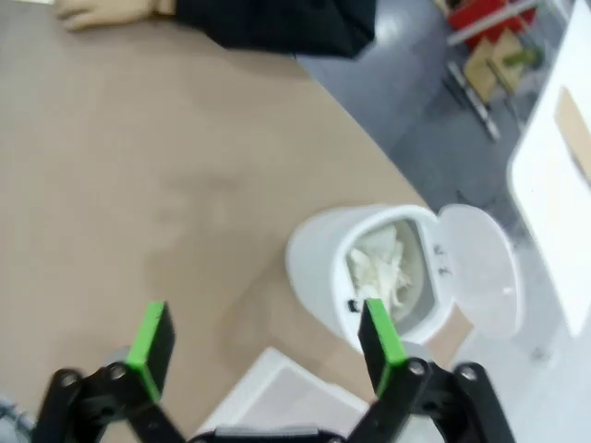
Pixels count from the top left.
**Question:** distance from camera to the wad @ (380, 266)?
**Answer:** roughly 307 millimetres

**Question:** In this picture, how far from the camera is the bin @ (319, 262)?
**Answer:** roughly 292 millimetres

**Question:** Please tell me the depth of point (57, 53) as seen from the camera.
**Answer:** roughly 284 millimetres

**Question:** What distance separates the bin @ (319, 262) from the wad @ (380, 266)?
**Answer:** roughly 62 millimetres

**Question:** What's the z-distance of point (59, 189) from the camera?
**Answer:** roughly 305 millimetres

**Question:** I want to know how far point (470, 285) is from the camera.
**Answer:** roughly 263 millimetres

